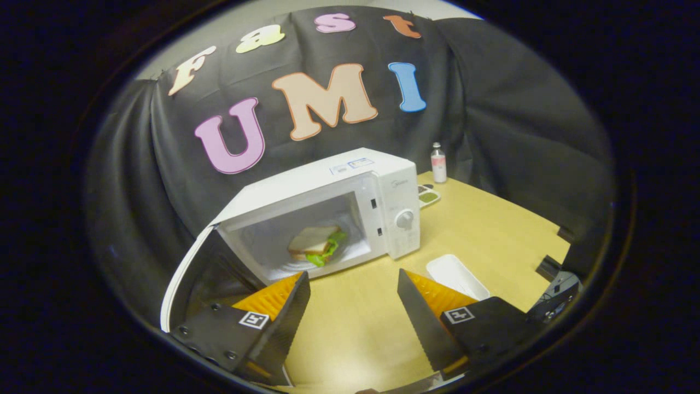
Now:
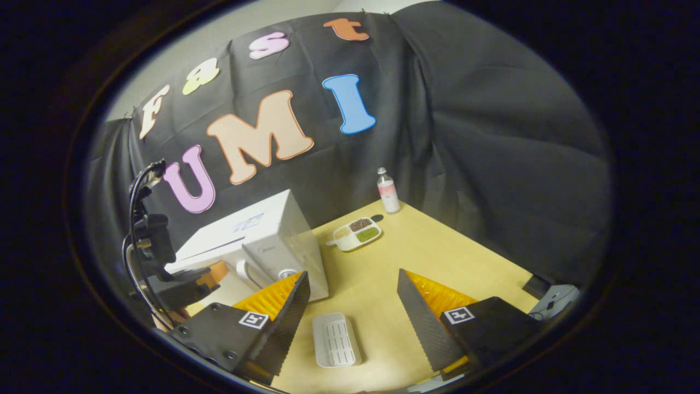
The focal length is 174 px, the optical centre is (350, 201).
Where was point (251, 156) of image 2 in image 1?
[318, 115]
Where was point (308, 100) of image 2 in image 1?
[375, 77]
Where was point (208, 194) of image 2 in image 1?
[255, 151]
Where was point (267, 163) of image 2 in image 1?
[333, 123]
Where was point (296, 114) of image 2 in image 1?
[365, 86]
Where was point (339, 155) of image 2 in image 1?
[396, 128]
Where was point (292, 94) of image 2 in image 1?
[363, 68]
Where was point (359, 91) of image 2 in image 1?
[415, 78]
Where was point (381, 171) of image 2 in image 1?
[436, 145]
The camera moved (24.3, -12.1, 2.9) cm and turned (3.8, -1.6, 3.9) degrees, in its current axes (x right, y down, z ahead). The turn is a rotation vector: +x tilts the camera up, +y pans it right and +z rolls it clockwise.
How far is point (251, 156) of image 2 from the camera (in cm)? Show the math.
Match in image 1: (318, 115)
Lens distortion: too large to triangulate
Estimated depth ≈ 55.7 cm
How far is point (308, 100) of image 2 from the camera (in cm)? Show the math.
Match in image 1: (375, 77)
Lens distortion: too large to triangulate
Estimated depth ≈ 54.3 cm
